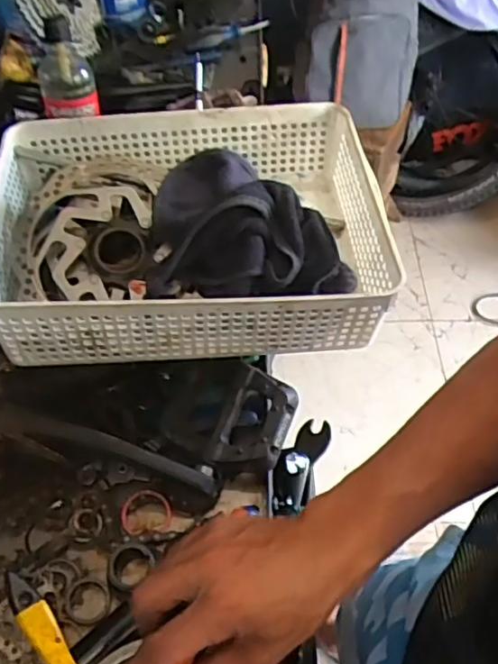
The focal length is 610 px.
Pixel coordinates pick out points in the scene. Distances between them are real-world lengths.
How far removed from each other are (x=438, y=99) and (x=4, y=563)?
6.153ft

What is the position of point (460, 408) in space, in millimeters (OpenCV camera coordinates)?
(137, 50, 396)

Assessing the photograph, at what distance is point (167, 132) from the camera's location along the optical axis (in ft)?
1.982

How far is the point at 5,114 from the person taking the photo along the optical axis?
75.8 cm

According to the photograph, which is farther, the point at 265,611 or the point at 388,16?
the point at 388,16

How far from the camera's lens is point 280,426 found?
53.3cm

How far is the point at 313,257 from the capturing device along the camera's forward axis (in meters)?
0.515

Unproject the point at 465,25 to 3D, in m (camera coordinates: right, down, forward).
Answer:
(0.575, -0.812, 1.678)

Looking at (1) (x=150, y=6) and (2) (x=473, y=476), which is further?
(1) (x=150, y=6)

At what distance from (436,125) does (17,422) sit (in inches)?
73.39

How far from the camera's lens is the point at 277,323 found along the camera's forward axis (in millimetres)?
479

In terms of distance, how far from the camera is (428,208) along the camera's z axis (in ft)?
6.313

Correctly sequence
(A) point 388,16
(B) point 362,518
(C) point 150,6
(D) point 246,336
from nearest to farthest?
1. (B) point 362,518
2. (D) point 246,336
3. (C) point 150,6
4. (A) point 388,16

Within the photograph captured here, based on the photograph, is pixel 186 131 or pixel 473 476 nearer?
pixel 473 476

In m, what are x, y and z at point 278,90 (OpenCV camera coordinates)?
(0.093, -0.774, 2.010)

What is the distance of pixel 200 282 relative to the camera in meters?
0.506

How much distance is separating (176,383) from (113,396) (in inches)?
2.52

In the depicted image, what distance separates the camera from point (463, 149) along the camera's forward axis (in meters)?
2.086

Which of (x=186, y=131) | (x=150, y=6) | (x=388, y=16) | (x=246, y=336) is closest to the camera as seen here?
(x=246, y=336)

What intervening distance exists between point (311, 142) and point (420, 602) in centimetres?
44.7

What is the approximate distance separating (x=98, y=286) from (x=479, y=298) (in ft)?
4.953

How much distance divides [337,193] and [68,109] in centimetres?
33.8

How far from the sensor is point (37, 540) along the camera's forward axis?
0.519 meters
